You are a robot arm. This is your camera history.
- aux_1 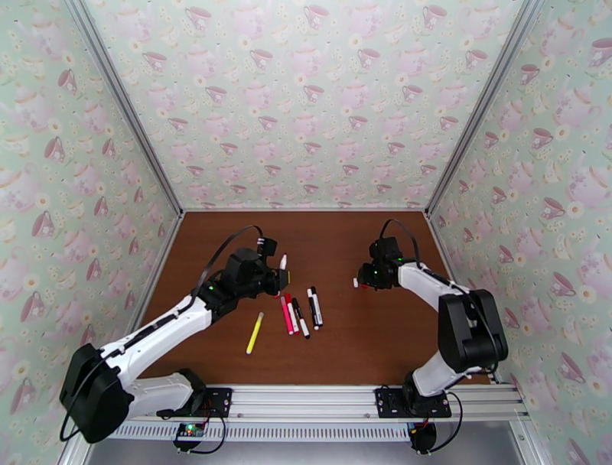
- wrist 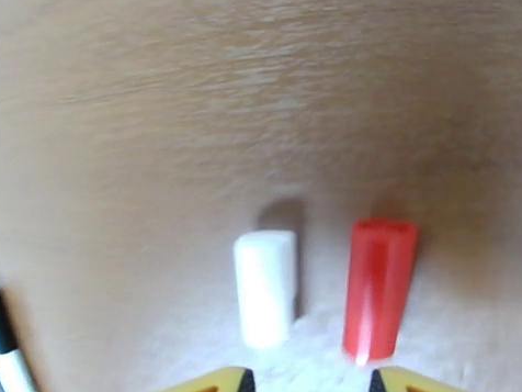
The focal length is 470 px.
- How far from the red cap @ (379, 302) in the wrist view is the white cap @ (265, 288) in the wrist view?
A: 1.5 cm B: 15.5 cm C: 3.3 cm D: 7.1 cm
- C
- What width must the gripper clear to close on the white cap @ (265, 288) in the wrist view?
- 1.8 cm
